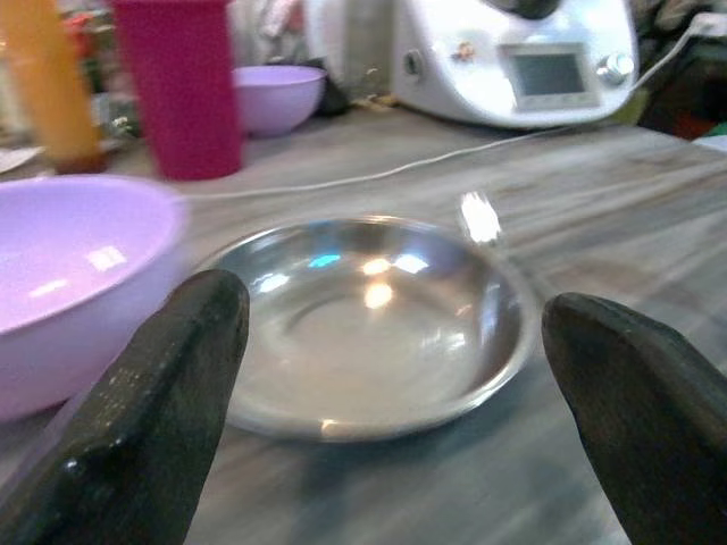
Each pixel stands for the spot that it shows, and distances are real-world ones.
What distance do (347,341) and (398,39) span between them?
0.504 m

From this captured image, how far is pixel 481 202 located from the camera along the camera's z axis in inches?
14.76

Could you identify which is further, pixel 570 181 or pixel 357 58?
pixel 357 58

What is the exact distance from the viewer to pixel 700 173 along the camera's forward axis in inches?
17.47

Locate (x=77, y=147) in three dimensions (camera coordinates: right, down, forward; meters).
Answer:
(-0.261, -0.111, 0.414)

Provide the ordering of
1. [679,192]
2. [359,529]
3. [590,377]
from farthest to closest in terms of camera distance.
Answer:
[679,192] > [359,529] > [590,377]

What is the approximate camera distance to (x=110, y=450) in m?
0.053

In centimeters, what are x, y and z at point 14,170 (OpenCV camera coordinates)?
(-33.4, -9.4, 43.5)

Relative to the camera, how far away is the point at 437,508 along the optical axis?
0.504ft

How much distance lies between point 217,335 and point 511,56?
558mm

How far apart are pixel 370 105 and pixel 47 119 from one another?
0.404 m

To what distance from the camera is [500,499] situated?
0.514 ft

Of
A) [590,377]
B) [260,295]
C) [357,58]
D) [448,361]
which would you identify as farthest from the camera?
[357,58]

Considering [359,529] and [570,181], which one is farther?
[570,181]

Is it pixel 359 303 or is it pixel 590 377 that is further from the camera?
pixel 359 303

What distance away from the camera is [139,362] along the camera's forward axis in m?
0.063

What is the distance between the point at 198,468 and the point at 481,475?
0.395ft

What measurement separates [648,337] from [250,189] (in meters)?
0.368

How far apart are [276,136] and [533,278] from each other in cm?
37.0

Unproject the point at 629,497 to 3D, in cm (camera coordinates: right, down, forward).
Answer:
(4.3, 3.7, 7.3)

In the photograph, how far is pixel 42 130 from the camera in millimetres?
401

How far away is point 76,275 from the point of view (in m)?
0.226

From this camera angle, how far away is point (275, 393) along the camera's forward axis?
18.9 cm
